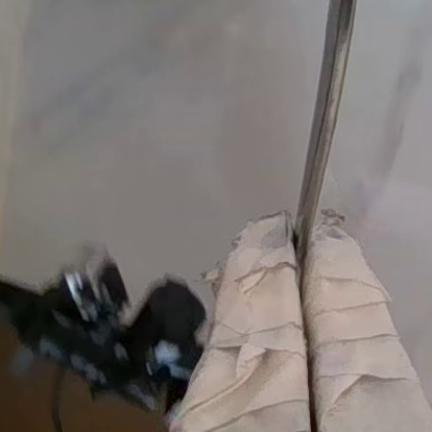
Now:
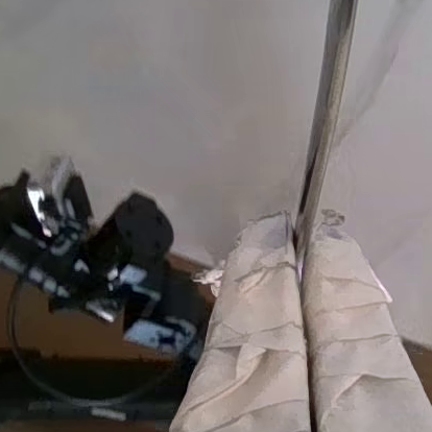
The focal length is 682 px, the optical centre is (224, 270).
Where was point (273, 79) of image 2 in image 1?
[292, 169]
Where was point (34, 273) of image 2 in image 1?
[75, 360]
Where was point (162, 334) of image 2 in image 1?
hidden
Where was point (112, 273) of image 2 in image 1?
[148, 354]
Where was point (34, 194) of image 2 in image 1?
[72, 279]
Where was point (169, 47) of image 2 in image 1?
[194, 151]
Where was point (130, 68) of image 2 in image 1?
[161, 174]
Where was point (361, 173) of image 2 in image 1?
[388, 249]
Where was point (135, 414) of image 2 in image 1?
out of view
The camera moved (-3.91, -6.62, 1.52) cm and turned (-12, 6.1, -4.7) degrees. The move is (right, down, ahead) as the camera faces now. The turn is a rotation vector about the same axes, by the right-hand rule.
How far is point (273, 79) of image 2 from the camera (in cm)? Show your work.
In image 1: (292, 169)
Lens distortion: small
Corrected for the turn = (292, 169) rotated by (12, -6.1, 4.7) degrees = (235, 20)
Parallax in y = 20 − 79 = -59 px
Pixels from centre = 20 − 270 = -250 px
Depth = (focal length × move down − pixels from centre × move ahead) / parallax = (682 × (-6.62) − (-250) × 1.52) / (-59) = (-4514.84 − (-380)) / (-59) = -4134.84 / (-59) = 70.1 cm
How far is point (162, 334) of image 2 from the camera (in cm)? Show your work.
In image 1: hidden, so can't triangulate
Depth by eye ≈ 61.4 cm
